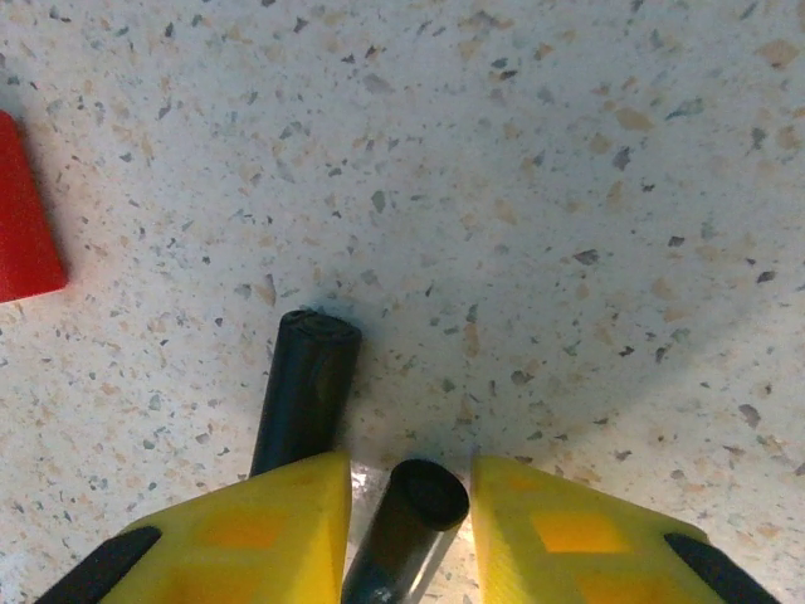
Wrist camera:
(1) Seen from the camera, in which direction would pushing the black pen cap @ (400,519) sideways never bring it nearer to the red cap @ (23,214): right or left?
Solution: right
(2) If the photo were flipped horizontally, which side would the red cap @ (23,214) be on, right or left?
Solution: right
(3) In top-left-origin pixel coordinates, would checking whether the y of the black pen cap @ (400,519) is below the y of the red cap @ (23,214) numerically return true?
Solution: no
